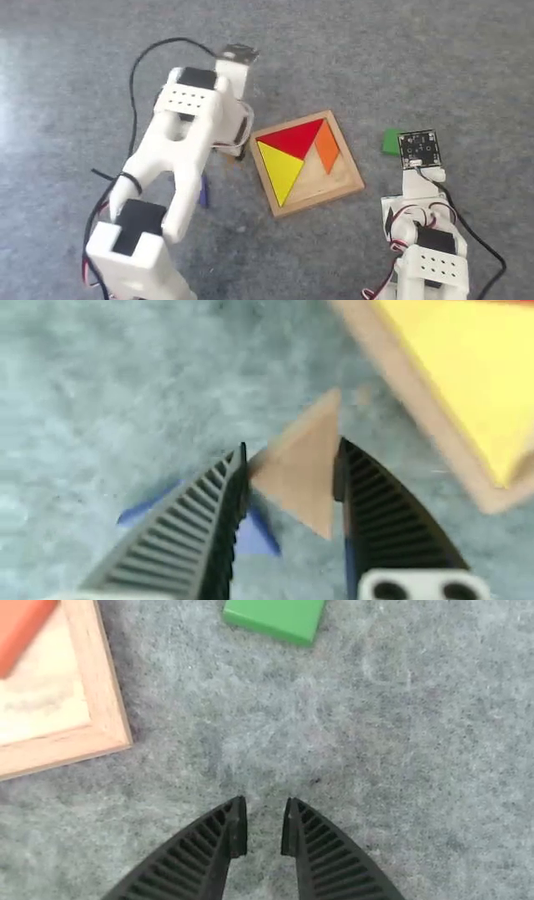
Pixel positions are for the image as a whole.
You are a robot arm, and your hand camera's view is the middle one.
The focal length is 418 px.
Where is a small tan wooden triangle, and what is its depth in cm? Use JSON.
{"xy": [302, 471], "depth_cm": 12.1}
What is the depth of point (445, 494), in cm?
17.4
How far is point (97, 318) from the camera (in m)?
0.139
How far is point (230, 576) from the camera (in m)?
0.099
